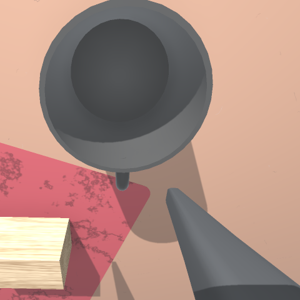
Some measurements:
Report the point-to-point distance between the spot at pixel (16,285) and the block at (16,254). I need it in centimeters. Answer: roughly 4.9 cm
In this image, is the block at (16,254) over 10 cm away from the camera? Answer: yes
When you look at this photo, can you tell me which of the two, the spot at pixel (16,285) or the spot at pixel (0,100), is positioned farther away from the camera that took it? Answer: The more distant is the spot at pixel (16,285).
Give the depth of the mug at (125,86) relative to the camera. I need it in centimeters. Answer: 19.1 cm from the camera.
How much distance separates the camera from the spot at pixel (227,51) in centimeters? Answer: Maybe 19.8 cm.
camera to the spot at pixel (202,10) distance pls
I need it in centimeters. Answer: It's about 17.9 cm away.
Which lies at the greater depth: the spot at pixel (272,80) or the spot at pixel (97,208)? Answer: The spot at pixel (97,208), by depth.
